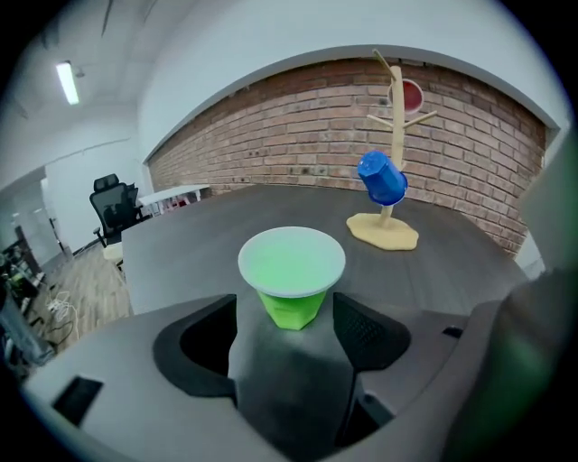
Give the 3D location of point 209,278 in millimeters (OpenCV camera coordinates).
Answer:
(-113, 71, 174)

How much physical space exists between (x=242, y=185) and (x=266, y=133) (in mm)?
436

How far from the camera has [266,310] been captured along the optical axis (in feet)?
0.433

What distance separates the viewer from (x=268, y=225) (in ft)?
1.058

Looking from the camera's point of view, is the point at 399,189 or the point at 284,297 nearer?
the point at 284,297

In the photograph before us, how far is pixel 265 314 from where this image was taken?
12.8 centimetres

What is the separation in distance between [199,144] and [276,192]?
1.166 m

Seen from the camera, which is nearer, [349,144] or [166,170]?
[349,144]

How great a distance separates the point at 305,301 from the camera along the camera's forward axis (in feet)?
0.297

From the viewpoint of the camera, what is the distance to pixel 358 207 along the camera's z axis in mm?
417

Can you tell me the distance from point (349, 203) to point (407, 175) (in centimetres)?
38.2

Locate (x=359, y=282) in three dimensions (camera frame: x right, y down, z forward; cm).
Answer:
(9.3, 7.0, 15.7)

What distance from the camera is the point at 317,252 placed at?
119 millimetres

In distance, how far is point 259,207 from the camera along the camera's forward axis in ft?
1.490

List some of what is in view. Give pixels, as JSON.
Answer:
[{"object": "green cup", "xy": [291, 274]}]

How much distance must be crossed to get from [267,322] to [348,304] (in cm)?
9.1

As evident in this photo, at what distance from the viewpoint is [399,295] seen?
130 mm
